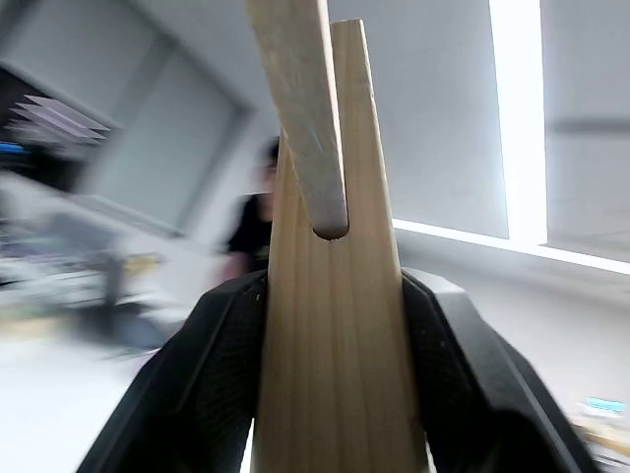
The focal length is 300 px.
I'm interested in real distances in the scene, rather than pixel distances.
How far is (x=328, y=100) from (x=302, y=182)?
0.070 ft

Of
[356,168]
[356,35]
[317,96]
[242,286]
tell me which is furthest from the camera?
[356,35]

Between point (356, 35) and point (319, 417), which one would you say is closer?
point (319, 417)

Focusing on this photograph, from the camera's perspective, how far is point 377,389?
0.243 feet

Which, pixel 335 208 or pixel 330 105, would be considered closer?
pixel 330 105

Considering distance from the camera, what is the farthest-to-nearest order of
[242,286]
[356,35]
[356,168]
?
[356,35]
[356,168]
[242,286]

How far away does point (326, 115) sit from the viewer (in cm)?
6.3

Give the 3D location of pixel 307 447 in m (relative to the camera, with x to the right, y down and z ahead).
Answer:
(-0.004, 0.045, 0.071)

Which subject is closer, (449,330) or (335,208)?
(449,330)

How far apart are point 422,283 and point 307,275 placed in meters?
0.033

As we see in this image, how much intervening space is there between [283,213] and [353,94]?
0.196ft

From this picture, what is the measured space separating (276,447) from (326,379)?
1.9 cm

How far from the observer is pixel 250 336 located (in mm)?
78

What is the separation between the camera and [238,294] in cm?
7.6

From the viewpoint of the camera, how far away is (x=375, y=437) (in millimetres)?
70

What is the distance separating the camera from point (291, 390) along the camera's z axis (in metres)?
0.076

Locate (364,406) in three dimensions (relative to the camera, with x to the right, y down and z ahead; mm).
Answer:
(10, 36, 73)

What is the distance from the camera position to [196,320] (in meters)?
0.068

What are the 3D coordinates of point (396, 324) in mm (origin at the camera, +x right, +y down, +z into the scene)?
(19, 18, 80)

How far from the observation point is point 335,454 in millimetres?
69

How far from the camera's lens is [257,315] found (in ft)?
0.275

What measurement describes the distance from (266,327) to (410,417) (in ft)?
0.142
